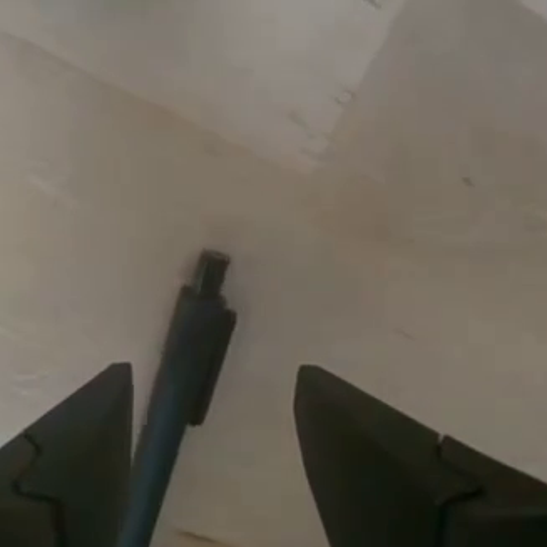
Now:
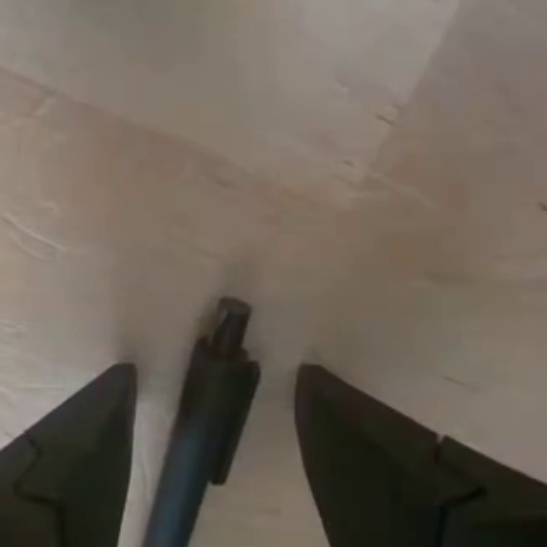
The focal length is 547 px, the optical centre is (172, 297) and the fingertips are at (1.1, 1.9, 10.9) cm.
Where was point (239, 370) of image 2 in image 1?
[218, 317]
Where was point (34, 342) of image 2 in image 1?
[37, 287]
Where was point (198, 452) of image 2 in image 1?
[178, 394]
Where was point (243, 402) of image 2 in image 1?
[220, 347]
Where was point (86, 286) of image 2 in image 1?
[87, 237]
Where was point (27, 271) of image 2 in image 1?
[37, 220]
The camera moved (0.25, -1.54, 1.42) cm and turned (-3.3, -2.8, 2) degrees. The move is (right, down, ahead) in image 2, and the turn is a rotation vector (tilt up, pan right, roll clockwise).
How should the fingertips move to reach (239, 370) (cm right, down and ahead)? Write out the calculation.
Match in image 1: (218, 317)
Lens distortion: small
Without the rotation = (218, 317) rotated by (3.3, 2.8, -2) degrees = (245, 283)
Parallax in y = 283 - 370 = -87 px
Pixels from centre = 283 - 297 = -14 px
Depth = (focal length * move down - pixels from centre * move ahead) / parallax = (547 * (-1.54) - (-14) * 1.42) / (-87) = (-842.38 - (-19.88)) / (-87) = -822.5 / (-87) = 9.5 cm
Right of the camera = (x - centre x) * depth / focal length = (239 - 172) * 9.5 / 547 = 1.2 cm
Down from the camera = (y - centre y) * depth / focal length = (370 - 297) * 9.5 / 547 = 1.3 cm
Offset = (right, down, depth) - fingertips = (1.2, 1.3, 9.5) - (1.1, 1.9, 10.9) = (0.1, -0.6, -1.4) cm
Would closing now pinch that exact spot? maybe
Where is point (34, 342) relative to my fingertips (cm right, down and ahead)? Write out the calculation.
Match in image 1: (37, 287)
Lens distortion: small
Without the rotation = (37, 287) rotated by (3.3, 2.8, -2) degrees = (64, 260)
Parallax in y = 260 - 342 = -82 px
Pixels from centre = 260 - 297 = -37 px
Depth = (focal length * move down - pixels from centre * move ahead) / parallax = (547 * (-1.54) - (-37) * 1.42) / (-82) = (-842.38 - (-52.54)) / (-82) = -789.84 / (-82) = 9.6 cm
Right of the camera = (x - centre x) * depth / focal length = (34 - 172) * 9.6 / 547 = -2.4 cm
Down from the camera = (y - centre y) * depth / focal length = (342 - 297) * 9.6 / 547 = 0.8 cm
Offset = (right, down, depth) - fingertips = (-2.4, 0.8, 9.6) - (1.1, 1.9, 10.9) = (-3.5, -1.1, -1.3) cm
Would closing now pinch that exact spot? maybe
